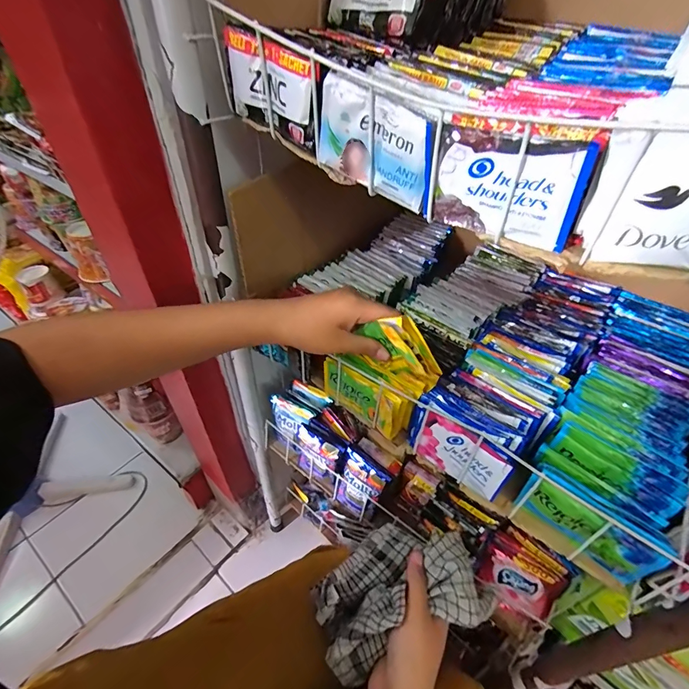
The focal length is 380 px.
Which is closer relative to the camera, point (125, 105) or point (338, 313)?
point (338, 313)

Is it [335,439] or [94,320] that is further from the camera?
[335,439]

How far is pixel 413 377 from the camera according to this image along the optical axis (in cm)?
38.8

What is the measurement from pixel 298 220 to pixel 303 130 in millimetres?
185

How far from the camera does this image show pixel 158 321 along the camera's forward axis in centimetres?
32.9

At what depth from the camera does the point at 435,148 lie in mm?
228

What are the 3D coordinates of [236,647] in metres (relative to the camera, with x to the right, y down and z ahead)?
(-0.123, 0.343, 0.426)

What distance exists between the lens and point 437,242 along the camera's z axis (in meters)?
0.58

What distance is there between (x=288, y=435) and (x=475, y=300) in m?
0.36

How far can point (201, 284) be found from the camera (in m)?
0.45

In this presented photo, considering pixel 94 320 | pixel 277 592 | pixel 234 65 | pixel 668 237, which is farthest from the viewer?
pixel 277 592

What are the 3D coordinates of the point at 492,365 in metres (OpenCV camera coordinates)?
(0.159, 0.023, 0.406)

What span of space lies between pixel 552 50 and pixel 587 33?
6.9cm

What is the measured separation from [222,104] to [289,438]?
468 mm

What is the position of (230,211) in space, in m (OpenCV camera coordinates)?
(-0.113, -0.132, 0.373)

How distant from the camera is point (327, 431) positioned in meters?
0.57

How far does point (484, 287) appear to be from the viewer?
512 millimetres

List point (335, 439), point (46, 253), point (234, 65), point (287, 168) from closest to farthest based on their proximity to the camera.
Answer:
point (234, 65)
point (287, 168)
point (335, 439)
point (46, 253)

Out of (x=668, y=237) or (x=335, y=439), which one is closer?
(x=668, y=237)

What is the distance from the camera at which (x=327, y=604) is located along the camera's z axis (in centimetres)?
36.3

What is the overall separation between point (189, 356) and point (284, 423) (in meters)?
0.28

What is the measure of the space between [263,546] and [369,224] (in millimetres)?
772

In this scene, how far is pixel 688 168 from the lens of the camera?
0.17 meters
